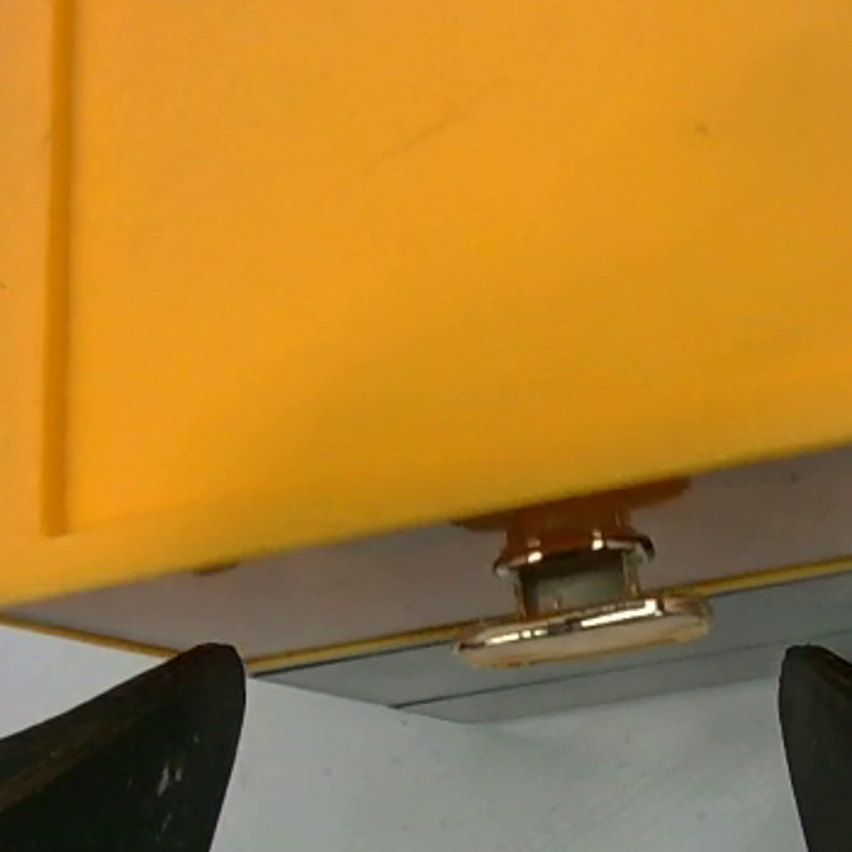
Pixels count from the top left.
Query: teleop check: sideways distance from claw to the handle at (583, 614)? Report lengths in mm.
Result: right by 11
